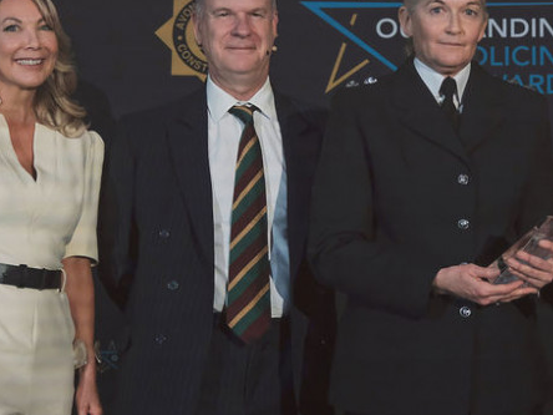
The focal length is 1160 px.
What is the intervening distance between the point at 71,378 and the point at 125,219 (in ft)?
1.20

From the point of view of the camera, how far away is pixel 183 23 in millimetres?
3330

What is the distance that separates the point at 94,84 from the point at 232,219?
42.1 inches

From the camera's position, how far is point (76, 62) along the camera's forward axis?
3304mm

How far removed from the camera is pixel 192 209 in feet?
7.83

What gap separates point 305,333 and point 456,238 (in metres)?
0.45

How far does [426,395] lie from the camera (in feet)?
6.58

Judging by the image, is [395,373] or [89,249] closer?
[395,373]

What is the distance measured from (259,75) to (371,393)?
0.75m

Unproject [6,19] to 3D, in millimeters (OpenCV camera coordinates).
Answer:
(-546, -383, 2404)

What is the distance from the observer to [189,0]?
3.33m

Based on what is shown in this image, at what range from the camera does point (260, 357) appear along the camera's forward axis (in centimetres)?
230

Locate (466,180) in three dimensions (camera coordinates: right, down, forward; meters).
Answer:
(0.34, -0.05, 2.08)

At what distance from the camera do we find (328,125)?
2.21 metres

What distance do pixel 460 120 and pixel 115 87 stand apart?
1.41 m

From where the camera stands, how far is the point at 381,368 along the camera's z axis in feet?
6.78

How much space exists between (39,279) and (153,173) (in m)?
0.33

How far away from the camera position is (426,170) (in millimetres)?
2092

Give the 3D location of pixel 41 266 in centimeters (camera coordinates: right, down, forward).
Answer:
(-46, 11, 233)

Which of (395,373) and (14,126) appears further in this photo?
(14,126)
